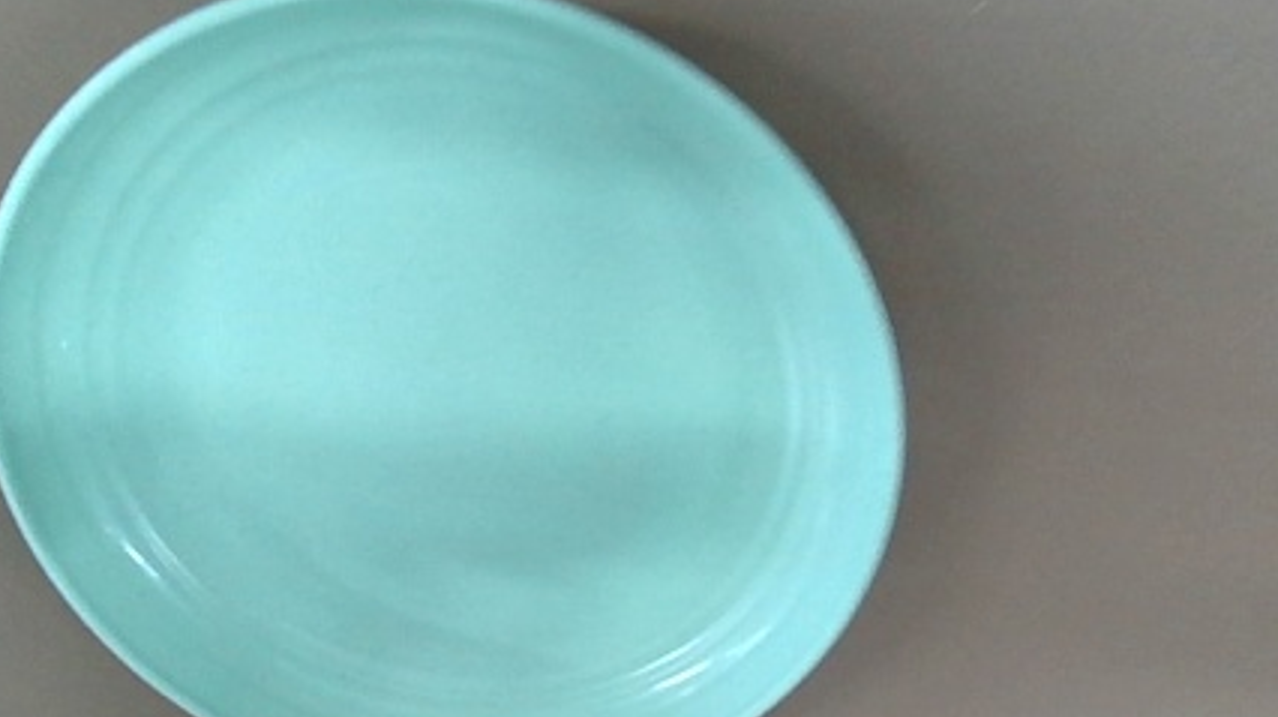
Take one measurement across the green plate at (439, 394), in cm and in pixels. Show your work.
Physical size ≈ 19.5 cm
Opposite edges: (16, 176), (858, 597)
Apparent size = √((858 - 16)² + (597 - 176)²) = 941 px
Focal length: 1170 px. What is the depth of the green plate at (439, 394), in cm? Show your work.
Distance = focal length · physical size / apparent size = 1170 · 19.5 / 941 = 24.2 cm
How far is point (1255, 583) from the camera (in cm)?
28.4
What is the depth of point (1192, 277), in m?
0.247
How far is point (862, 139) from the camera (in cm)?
23.7
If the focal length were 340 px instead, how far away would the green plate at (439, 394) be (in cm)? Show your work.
Distance = focal length · physical size / apparent size = 340 · 19.5 / 941 = 7.0 cm
